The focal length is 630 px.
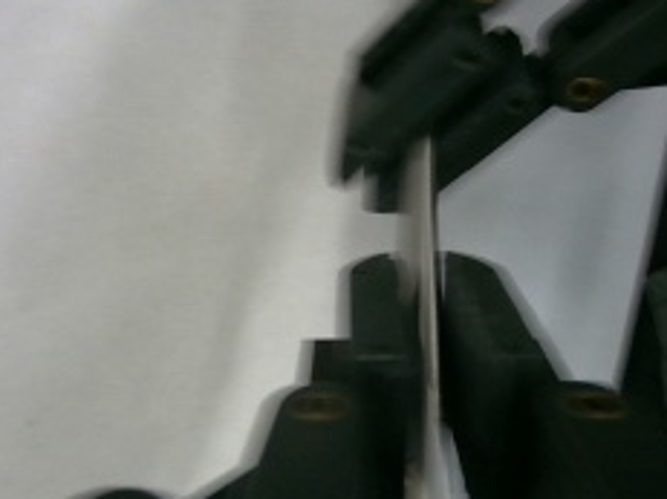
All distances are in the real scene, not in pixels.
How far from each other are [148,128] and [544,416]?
130 mm

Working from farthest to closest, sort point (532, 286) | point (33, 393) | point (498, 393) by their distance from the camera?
point (532, 286) > point (33, 393) > point (498, 393)

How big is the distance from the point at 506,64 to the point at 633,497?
0.083 meters

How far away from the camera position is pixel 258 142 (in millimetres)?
168

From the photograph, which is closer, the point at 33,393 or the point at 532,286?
the point at 33,393

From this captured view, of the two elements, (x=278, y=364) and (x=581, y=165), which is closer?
(x=278, y=364)

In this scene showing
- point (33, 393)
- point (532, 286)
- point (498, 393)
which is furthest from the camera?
point (532, 286)

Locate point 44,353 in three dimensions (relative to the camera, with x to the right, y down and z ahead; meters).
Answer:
(-0.069, 0.025, 0.152)

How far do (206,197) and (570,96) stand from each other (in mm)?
92

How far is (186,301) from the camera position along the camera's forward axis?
0.160m

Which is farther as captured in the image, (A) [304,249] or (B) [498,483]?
(A) [304,249]

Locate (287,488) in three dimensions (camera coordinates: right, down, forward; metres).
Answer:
(-0.004, 0.022, 0.056)

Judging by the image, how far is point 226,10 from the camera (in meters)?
0.172

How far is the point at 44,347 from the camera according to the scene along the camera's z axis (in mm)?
153

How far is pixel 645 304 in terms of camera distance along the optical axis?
237 millimetres

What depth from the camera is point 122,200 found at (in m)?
0.160

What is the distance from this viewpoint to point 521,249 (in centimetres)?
17.7

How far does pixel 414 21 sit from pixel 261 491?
0.291 feet

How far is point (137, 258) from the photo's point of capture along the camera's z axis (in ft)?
0.522

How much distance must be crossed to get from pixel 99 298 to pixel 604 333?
0.455ft

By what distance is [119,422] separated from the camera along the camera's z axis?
0.153 m

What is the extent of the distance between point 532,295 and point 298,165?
0.247 feet

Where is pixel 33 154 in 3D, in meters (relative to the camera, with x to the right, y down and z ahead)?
(-0.074, -0.023, 0.159)
